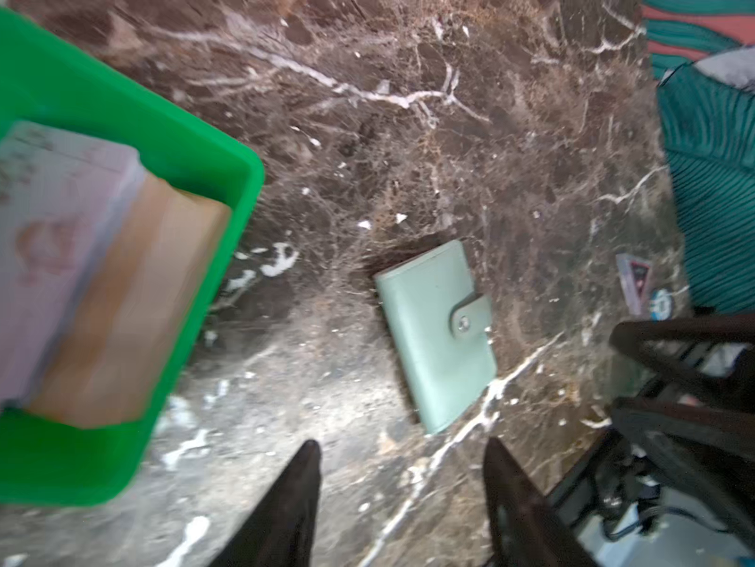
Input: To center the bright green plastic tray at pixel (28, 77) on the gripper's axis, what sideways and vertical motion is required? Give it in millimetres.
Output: 134 left / 96 up
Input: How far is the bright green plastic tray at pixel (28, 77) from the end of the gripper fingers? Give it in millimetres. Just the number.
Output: 181
